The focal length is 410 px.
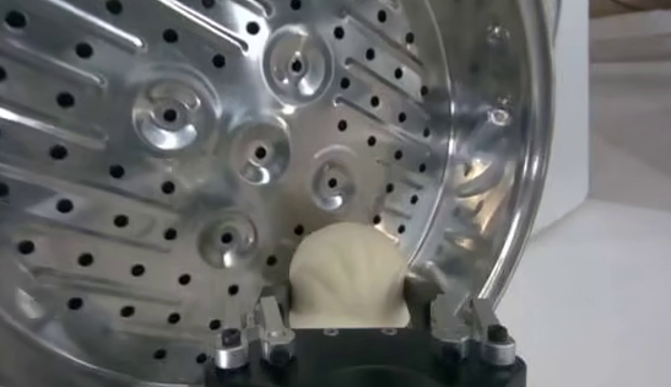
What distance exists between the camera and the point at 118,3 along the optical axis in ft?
0.57

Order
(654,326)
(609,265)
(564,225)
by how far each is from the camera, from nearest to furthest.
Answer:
(654,326) → (609,265) → (564,225)

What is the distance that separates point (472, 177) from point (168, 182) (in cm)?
19.2

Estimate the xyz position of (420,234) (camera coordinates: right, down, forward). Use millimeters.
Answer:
(61, 29, 292)

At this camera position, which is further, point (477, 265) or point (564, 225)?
point (564, 225)

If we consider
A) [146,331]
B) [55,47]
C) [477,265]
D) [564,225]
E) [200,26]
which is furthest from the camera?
[564,225]

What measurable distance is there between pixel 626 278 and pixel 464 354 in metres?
0.49

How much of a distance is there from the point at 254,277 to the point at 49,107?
0.440ft

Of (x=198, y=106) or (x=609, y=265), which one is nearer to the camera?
(x=198, y=106)

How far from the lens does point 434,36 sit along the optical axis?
0.841 ft

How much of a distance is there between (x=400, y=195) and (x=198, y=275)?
0.14 m

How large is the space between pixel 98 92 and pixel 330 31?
0.12 metres

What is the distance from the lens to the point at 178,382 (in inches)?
9.12

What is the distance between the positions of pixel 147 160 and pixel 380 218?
149 mm

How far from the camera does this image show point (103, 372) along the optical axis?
0.21m

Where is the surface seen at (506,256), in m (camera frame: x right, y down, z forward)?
(0.104, 0.038, 0.247)

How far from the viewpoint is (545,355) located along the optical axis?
0.45m

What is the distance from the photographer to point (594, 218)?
2.083ft

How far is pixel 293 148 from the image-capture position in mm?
234

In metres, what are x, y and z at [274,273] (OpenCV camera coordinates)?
(-0.038, 0.049, 0.248)

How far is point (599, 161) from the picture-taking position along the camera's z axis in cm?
78.5

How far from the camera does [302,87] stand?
229 millimetres

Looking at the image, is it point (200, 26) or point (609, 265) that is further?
point (609, 265)
